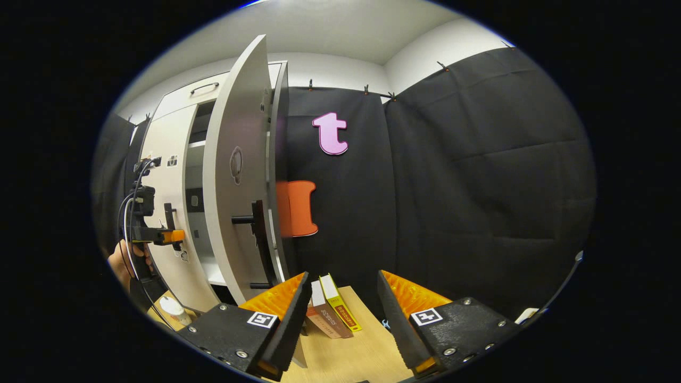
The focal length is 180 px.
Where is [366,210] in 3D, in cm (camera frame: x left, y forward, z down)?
(-12.0, 80.9, 8.4)

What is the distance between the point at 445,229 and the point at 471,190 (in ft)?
0.759

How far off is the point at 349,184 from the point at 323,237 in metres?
0.303

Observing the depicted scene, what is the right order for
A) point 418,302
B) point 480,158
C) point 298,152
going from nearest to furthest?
point 418,302 → point 480,158 → point 298,152

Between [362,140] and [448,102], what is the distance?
1.759 ft

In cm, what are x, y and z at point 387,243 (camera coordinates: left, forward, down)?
(-23.5, 81.9, 28.2)

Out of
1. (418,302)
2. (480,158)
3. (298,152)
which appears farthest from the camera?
(298,152)

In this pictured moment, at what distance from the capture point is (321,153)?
77.2cm

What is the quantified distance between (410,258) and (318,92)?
1.177m

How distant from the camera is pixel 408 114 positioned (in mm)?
882

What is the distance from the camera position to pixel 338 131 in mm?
817

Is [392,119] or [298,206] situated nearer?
[298,206]

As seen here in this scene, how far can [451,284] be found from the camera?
1.852 ft

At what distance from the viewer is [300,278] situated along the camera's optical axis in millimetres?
121

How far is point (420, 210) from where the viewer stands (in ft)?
2.601

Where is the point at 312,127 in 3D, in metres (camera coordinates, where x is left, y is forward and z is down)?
(0.142, 0.774, -0.378)

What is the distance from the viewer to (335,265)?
2.403 feet

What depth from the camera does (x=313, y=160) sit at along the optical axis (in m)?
0.755

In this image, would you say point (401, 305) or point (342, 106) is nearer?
point (401, 305)

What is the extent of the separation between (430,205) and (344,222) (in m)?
0.426

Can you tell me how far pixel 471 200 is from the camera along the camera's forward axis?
0.554m

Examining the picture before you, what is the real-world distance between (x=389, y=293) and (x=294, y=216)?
0.636 meters

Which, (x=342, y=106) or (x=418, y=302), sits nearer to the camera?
(x=418, y=302)
